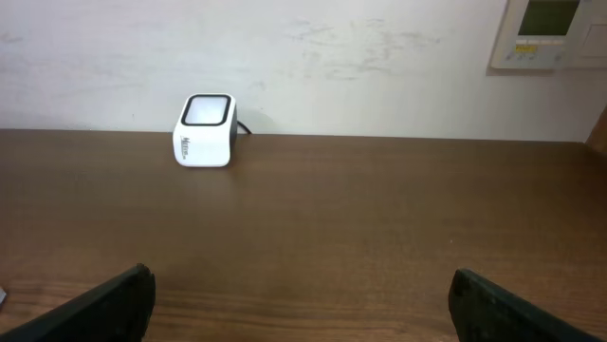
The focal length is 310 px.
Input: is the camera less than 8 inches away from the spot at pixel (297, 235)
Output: No.
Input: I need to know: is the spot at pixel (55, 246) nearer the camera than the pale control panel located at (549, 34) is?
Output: Yes.
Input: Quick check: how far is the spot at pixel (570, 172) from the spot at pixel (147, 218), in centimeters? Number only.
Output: 67.0
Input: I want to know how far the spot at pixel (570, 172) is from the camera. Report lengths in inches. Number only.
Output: 20.4
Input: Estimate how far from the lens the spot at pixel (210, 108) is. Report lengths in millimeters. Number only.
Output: 524
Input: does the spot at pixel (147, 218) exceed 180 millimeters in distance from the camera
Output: Yes.
